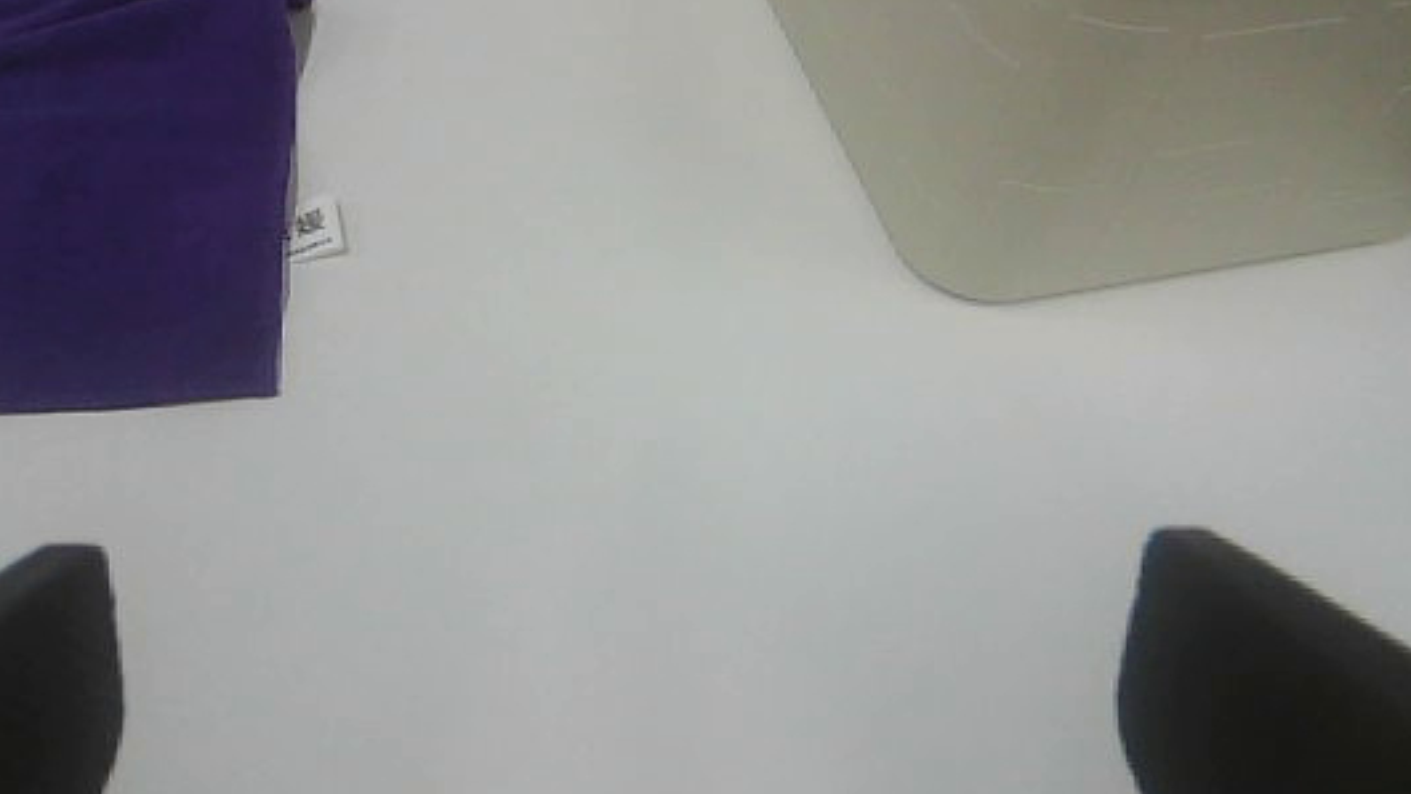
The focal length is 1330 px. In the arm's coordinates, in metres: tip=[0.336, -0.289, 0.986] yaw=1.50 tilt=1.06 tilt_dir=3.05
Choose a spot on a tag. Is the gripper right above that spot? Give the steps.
Tag: pixel (315, 230)
Where the gripper would land: below the picture
Gap right in the picture ~ -0.086 m
Gap up in the picture ~ 0.254 m
Picture right, in the arm's axes = (cos(yaw), sin(yaw)) = (cos(1.50), sin(1.50)) = (0.071, 0.997)
Picture up, in the arm's axes = (-sin(yaw), cos(yaw)) = (-0.997, 0.071)
Move = gap right * picture right + gap up * picture up = -0.086 * (0.071, 0.997) + 0.254 * (-0.997, 0.071) = (-0.259, -0.068) m
Goal = tip + move = (0.336, -0.289) + (-0.259, -0.068) = (0.077, -0.357) m
Distance to move = sqrt((-0.259)**2 + (-0.068)**2) = 0.268 m
Lined up (within 0.02 m)? 0.268 >= 0.02, so no
